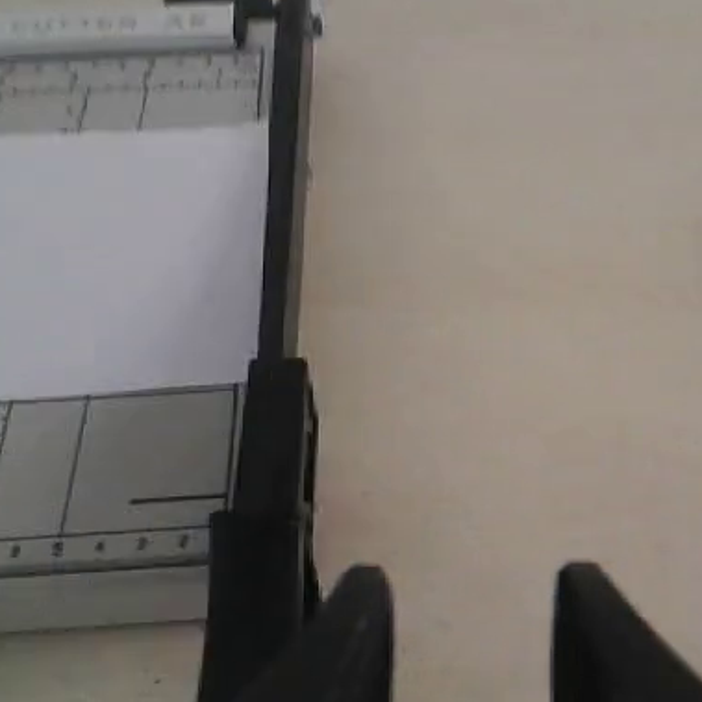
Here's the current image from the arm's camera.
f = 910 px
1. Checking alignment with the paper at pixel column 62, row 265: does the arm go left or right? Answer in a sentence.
To reach the paper at pixel column 62, row 265, the hand has to go left.
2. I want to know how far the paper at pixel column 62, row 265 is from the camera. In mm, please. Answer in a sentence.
The z-distance from the camera to the paper at pixel column 62, row 265 is 268 mm.
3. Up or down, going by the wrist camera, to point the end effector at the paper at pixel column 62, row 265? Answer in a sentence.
In the wrist camera image, pointing straight at the paper at pixel column 62, row 265 requires the gripper to move up.
